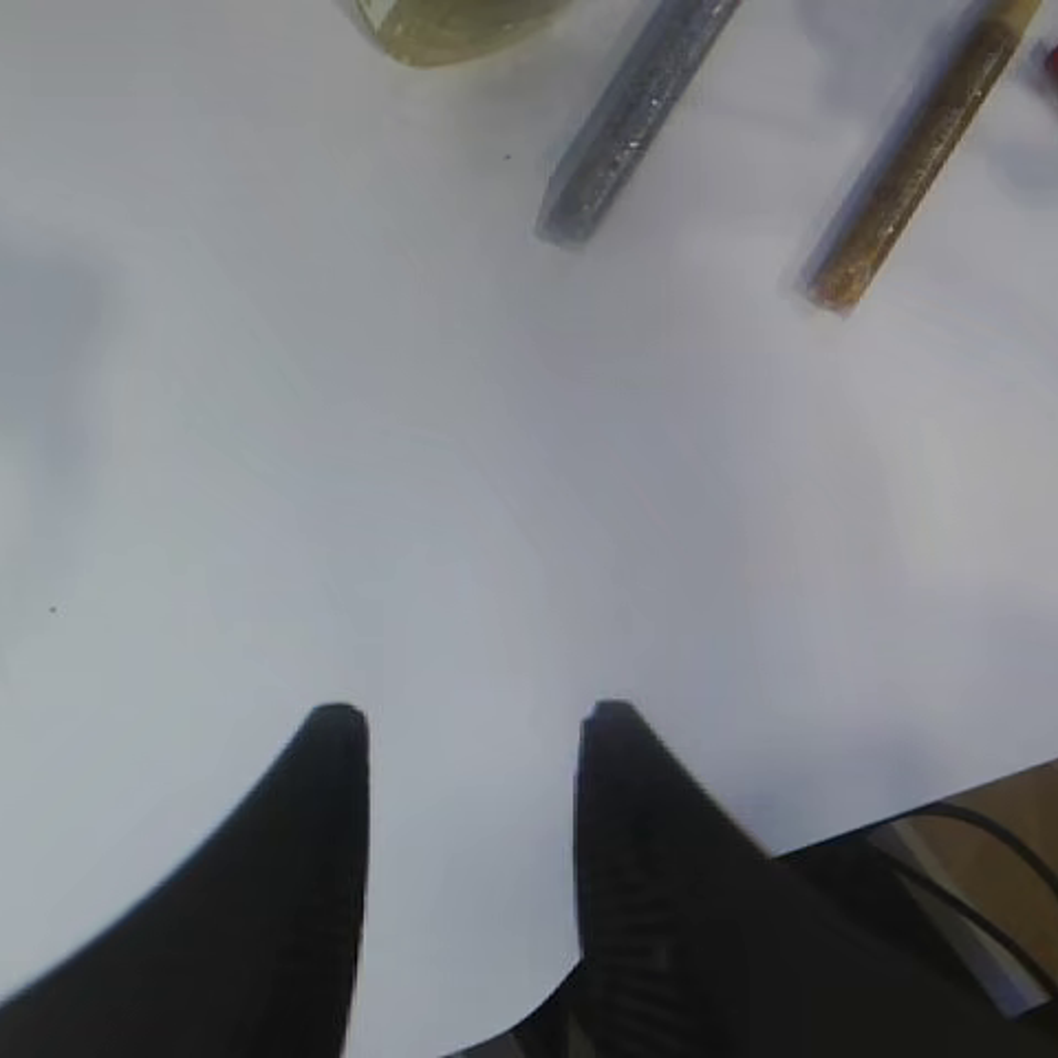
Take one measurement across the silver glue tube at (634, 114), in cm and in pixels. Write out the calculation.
True size ≈ 1.9 cm
Opposite edges: (604, 95), (658, 129)
Size in pixels = √((658 − 604)² + (129 − 95)²) = 64 px
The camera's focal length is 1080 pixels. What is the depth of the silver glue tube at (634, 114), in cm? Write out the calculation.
Distance = focal length × true size ÷ size in pixels = 1080 × 1.9 ÷ 64 = 32.1 cm
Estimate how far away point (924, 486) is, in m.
0.349
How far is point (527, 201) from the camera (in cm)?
30.8
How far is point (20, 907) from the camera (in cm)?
29.1
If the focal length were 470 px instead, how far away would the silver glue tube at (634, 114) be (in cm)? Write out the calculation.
Distance = focal length × true size ÷ size in pixels = 470 × 1.9 ÷ 64 = 14.0 cm
